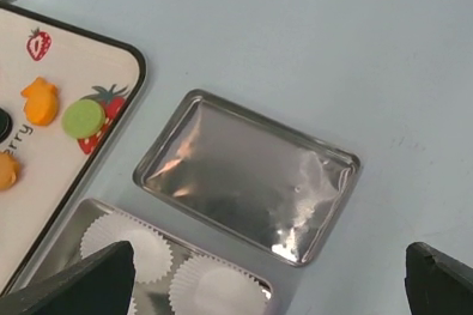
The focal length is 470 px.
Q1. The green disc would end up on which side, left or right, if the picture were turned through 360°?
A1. left

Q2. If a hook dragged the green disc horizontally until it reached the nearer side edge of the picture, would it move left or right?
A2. left

